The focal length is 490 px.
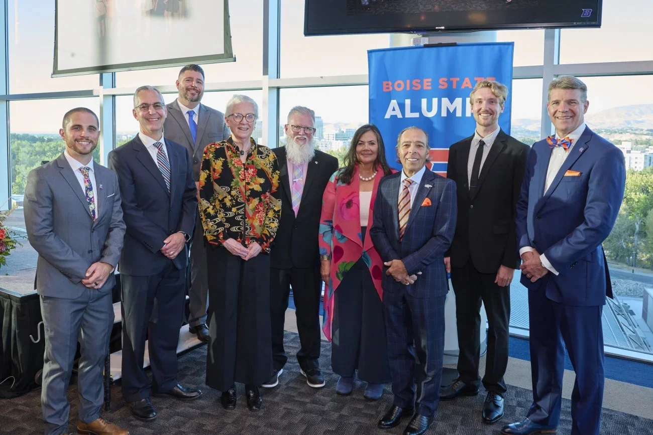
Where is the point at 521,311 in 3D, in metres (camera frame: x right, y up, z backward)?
(1.73, -0.84, -4.41)

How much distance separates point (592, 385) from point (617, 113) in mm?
2306

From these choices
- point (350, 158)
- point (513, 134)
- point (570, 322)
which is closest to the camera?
point (570, 322)

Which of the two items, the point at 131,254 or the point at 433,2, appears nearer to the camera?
the point at 131,254

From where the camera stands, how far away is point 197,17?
4.89m

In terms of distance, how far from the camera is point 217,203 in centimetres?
275

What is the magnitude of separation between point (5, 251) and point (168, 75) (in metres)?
3.01

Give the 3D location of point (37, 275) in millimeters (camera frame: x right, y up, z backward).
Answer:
(-1414, -282, -2420)

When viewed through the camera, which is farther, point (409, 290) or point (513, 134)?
point (513, 134)

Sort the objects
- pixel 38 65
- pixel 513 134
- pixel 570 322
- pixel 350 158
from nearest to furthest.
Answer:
1. pixel 570 322
2. pixel 350 158
3. pixel 513 134
4. pixel 38 65

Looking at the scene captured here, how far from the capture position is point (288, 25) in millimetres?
4945

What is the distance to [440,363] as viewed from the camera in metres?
2.61

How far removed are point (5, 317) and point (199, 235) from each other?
4.18ft

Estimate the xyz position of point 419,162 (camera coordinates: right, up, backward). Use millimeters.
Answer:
(496, 294, -2635)

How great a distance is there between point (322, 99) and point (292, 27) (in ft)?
2.58

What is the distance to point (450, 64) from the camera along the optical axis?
133 inches

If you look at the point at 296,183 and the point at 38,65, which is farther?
the point at 38,65

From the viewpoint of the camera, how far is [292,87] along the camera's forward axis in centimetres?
494

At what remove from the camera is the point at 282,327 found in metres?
3.24

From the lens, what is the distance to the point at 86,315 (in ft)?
8.09

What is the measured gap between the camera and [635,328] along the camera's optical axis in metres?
3.94

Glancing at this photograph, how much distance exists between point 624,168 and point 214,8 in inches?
155

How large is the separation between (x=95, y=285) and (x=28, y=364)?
1.03 m
